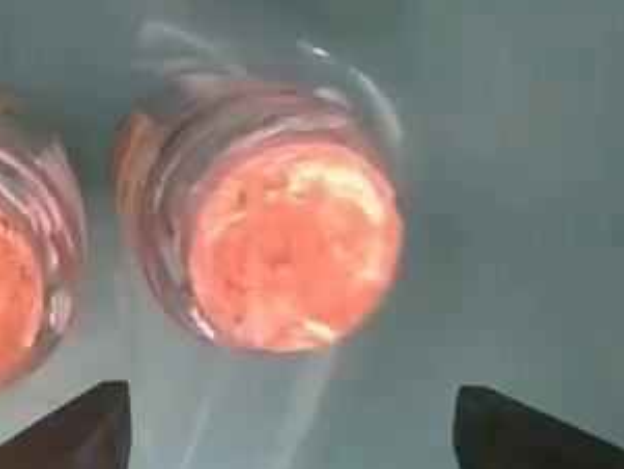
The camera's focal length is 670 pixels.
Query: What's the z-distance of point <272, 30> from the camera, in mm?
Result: 142 millimetres
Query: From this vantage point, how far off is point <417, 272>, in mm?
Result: 155 millimetres
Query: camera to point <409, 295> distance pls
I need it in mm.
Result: 157 millimetres
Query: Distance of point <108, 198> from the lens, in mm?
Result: 140 millimetres
